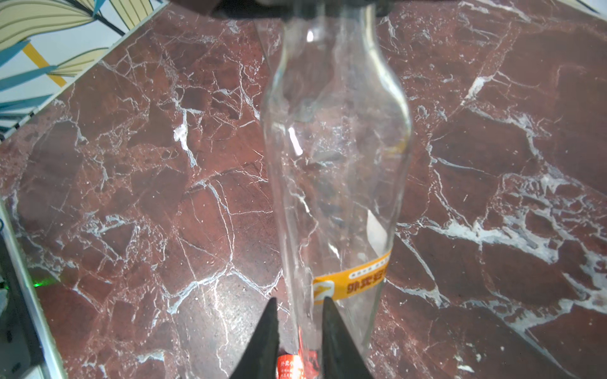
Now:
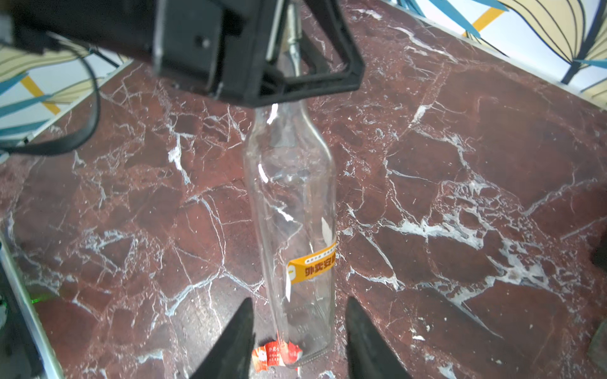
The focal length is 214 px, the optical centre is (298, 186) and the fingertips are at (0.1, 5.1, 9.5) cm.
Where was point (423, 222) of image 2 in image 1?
[476, 224]
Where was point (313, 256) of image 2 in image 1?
[361, 269]
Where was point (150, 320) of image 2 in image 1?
[151, 316]
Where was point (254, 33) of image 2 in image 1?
out of view
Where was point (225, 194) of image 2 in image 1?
[235, 180]
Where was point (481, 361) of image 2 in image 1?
out of view
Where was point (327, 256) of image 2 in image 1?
[379, 269]
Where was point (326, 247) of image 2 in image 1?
[377, 257]
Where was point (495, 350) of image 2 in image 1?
out of view
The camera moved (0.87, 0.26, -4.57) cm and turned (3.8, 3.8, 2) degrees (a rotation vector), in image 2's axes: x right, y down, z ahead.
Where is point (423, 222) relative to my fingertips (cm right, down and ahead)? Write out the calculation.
Match in image 1: (476, 224)
Lens distortion: small
With the camera's turn undone = (476, 224) rotated by (-3.8, -3.8, -2) degrees = (457, 231)
Parallax in x = 457 − 423 = 34 px
Pixels from centre = 457 − 298 = 159 px
Depth = (focal length × move right − pixels from centre × move ahead) / parallax = (214 × 0.87 − 159 × (-4.57)) / 34 = (186.18 − (-726.63)) / 34 = 912.81 / 34 = 26.8 cm
Right of the camera ≈ 15.7 cm
Down from the camera ≈ 4.2 cm
From the fingertips = (right, down, depth) − fingertips = (15.7, 4.2, 26.8) − (0.1, 5.1, 9.5) = (15.6, -0.9, 17.3) cm
Between the fingers? no
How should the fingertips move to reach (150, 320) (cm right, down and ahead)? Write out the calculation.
Match in image 1: (151, 316)
Lens distortion: small
With the camera's turn undone = (151, 316) rotated by (-3.8, -3.8, -2) degrees = (127, 350)
Parallax in y = 350 − 320 = 30 px
Pixels from centre = 350 − 186 = 164 px
Depth = (focal length × move down − pixels from centre × move ahead) / parallax = (214 × 0.26 − 164 × (-4.57)) / 30 = (55.64 − (-749.48)) / 30 = 805.12 / 30 = 26.8 cm
Right of the camera ≈ -18.6 cm
Down from the camera ≈ 15.7 cm
From the fingertips = (right, down, depth) − fingertips = (-18.6, 15.7, 26.8) − (0.1, 5.1, 9.5) = (-18.7, 10.6, 17.3) cm
Between the fingers? no
